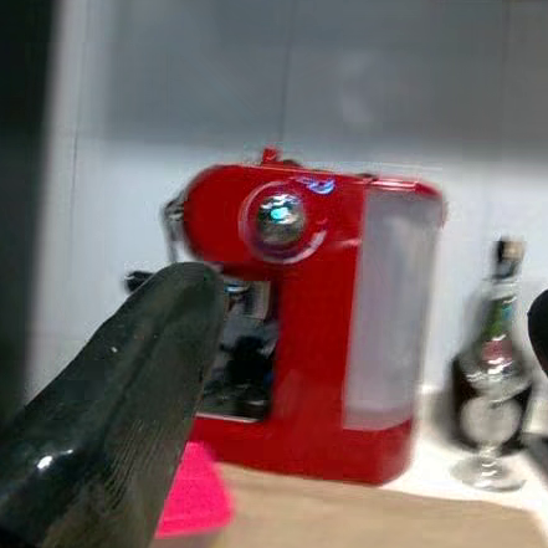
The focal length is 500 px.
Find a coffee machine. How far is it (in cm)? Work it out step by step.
Position in the image: (322, 254)
Edge pixels: (267, 469), (310, 169)
Span in the image = √((310 − 267)² + (469 − 169)²) = 303 px
Real span ≈ 27.6 cm
Distance = focal length × real span / span in the image = 500 × 27.6 / 303 = 45.5 cm
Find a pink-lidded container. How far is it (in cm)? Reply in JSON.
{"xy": [198, 508], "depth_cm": 26.3}
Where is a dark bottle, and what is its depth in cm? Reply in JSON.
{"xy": [493, 353], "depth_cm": 53.5}
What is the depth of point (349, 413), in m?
0.455
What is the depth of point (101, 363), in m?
0.064
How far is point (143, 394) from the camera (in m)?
0.065
